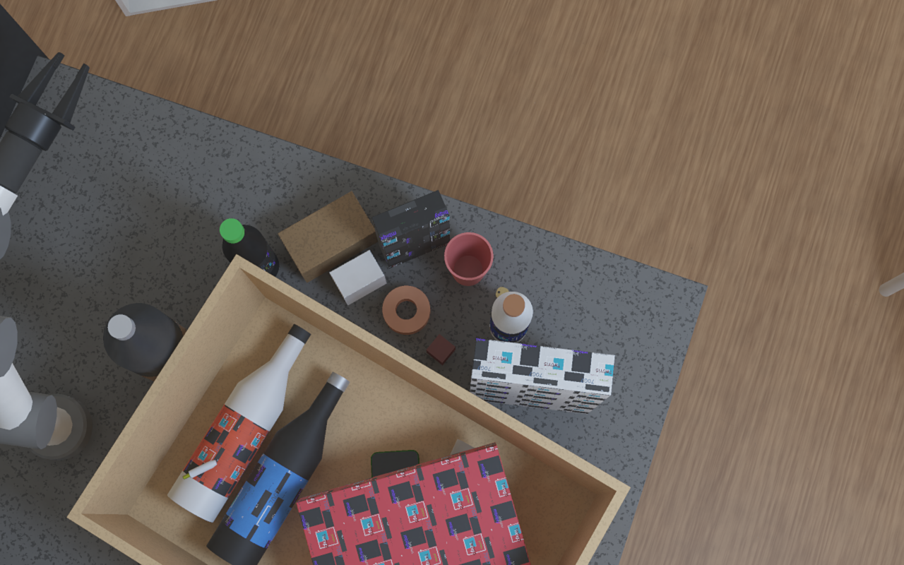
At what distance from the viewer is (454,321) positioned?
5.815ft

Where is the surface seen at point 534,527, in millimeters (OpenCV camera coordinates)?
(120, 356, 1709)

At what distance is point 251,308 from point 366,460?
28.2 cm

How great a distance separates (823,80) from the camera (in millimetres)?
2616

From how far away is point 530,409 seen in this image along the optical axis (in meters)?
1.746

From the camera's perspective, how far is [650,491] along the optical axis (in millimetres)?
2440

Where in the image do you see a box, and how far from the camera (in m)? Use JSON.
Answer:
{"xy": [358, 277], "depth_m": 1.723}

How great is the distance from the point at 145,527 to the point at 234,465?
169mm

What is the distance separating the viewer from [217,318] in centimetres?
159.7

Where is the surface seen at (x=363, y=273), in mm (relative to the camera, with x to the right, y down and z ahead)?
(-130, -13, 1725)

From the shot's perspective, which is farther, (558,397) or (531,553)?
(531,553)

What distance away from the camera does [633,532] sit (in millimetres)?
2424

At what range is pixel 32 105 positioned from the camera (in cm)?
157.7

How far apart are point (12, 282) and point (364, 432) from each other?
22.97 inches

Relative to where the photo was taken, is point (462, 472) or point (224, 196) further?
point (224, 196)

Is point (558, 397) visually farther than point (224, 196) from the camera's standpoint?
No

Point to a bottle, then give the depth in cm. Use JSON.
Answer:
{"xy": [141, 339], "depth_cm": 149.0}

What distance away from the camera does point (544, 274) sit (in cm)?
178.6

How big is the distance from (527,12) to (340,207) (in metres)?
1.090
